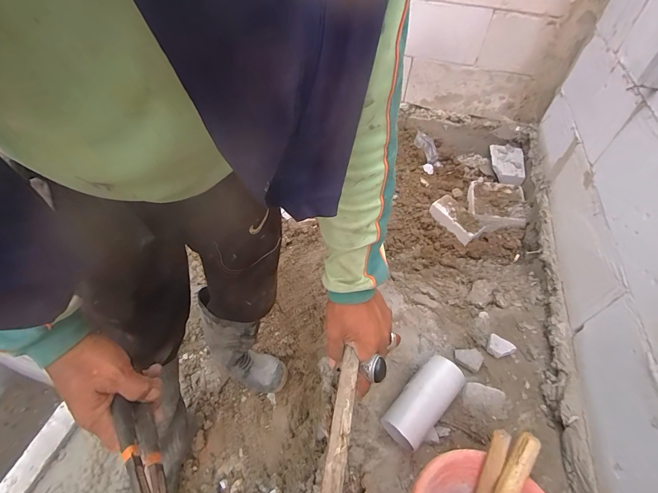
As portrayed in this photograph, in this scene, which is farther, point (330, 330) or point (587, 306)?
point (587, 306)

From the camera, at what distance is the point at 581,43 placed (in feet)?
3.824

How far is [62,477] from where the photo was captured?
832 millimetres

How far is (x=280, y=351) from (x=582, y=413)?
77.9 cm

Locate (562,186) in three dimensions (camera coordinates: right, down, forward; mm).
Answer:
(750, -194, 1050)

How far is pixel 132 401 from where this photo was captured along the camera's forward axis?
34.8 cm

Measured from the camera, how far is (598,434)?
2.117ft

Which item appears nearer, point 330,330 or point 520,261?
point 330,330

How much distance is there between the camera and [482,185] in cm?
133.3

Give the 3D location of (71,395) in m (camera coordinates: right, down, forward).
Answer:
(-0.250, 0.145, 0.318)

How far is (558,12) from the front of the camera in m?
1.151

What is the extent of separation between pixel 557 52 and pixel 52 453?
2061mm

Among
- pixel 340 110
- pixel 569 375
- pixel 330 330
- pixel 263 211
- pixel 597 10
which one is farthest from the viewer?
pixel 597 10

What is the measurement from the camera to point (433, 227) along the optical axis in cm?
125.3

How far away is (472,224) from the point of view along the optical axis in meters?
1.210

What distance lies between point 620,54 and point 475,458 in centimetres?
112.5

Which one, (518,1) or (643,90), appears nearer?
(643,90)

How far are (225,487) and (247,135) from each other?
947 millimetres

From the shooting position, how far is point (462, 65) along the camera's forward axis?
1348 mm

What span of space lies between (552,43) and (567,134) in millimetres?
386

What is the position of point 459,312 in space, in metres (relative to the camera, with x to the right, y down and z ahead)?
(0.375, 0.190, 0.937)

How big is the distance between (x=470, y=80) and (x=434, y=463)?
1.417m

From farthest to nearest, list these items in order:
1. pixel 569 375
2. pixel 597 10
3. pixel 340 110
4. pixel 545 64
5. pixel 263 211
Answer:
pixel 545 64 → pixel 597 10 → pixel 569 375 → pixel 263 211 → pixel 340 110
